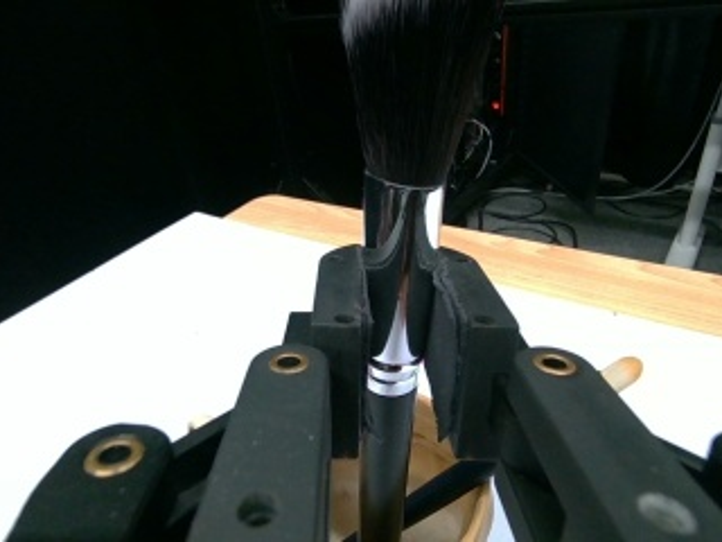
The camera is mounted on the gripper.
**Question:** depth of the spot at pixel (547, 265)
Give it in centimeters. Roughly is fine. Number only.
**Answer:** 38

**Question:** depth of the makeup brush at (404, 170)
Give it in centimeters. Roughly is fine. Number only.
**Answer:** 8

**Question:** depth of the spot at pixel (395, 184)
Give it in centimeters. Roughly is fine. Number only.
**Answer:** 8

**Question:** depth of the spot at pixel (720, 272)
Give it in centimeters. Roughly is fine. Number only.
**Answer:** 138

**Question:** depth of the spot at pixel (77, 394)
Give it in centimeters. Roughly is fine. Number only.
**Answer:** 30

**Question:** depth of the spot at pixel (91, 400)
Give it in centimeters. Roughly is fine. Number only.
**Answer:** 29

